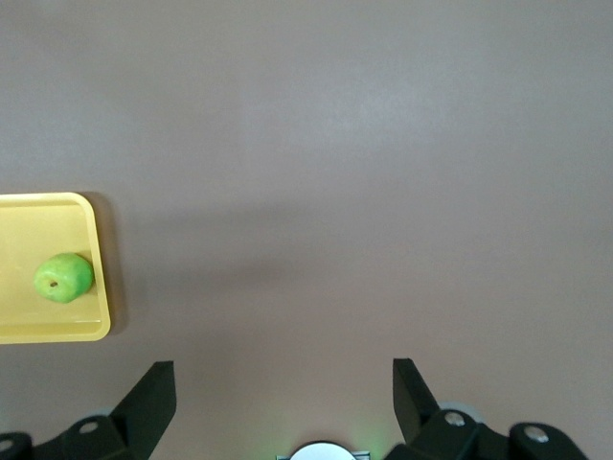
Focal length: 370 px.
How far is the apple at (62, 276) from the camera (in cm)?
59.0
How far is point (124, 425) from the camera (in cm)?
11.2
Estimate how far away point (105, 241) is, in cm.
64.5
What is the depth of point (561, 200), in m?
0.625
